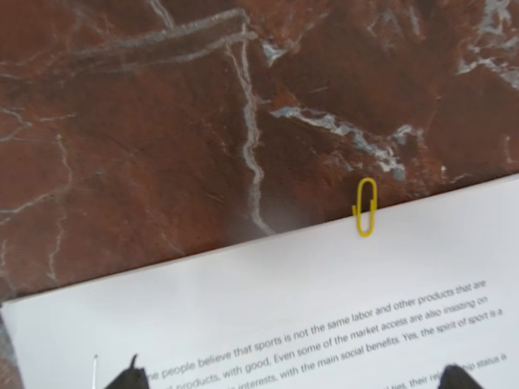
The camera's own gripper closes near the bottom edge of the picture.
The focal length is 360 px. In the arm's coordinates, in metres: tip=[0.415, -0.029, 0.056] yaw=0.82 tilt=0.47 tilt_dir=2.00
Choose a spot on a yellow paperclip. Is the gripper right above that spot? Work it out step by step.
Yellow paperclip: at (365, 180)
Spot straight below the gripper: (270, 322)
Gap right in the picture ≈ 0.036 m
Gap up in the picture ≈ 0.050 m
Picture right, in the arm's axes = (cos(yaw), sin(yaw)) = (cos(0.82), sin(0.82)) = (0.682, 0.731)
Picture up, in the arm's axes = (-sin(yaw), cos(yaw)) = (-0.731, 0.682)
Move = gap right × picture right + gap up × picture up = 0.036 × (0.682, 0.731) + 0.050 × (-0.731, 0.682) = (-0.012, 0.060) m
New position = tip + move = (0.415, -0.029) + (-0.012, 0.060) = (0.403, 0.031) m
Length of the move = √((-0.012)² + 0.060²) = 0.061 m
Lined up (within 0.02 m)? 0.061 ≥ 0.02, so no
